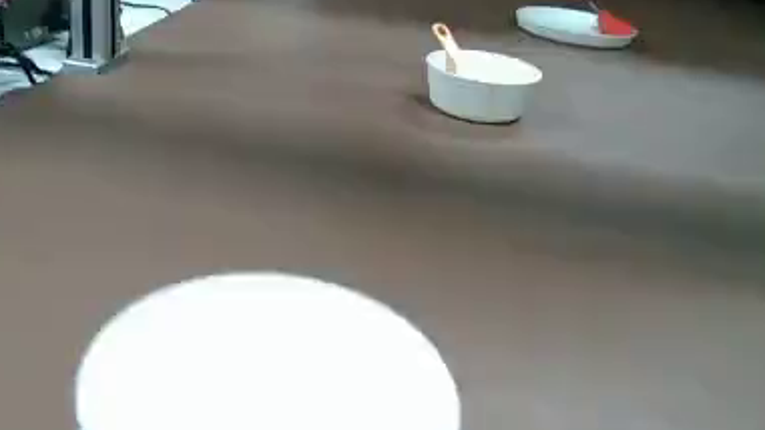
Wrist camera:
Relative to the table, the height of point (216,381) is 7.1 in.
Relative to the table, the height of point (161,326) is 7.1 in.
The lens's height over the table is 10.1 in.
